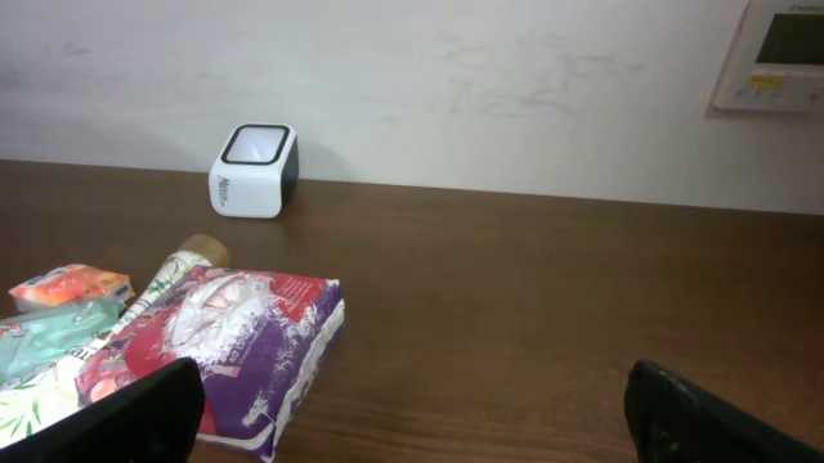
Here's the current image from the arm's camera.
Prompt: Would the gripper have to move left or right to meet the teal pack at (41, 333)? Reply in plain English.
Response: From what I can see, left.

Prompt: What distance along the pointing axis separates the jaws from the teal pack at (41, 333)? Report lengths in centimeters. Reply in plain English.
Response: The teal pack at (41, 333): 15.8cm.

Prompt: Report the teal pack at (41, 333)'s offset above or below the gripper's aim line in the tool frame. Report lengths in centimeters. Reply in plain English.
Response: Move the gripper 11.4cm down.

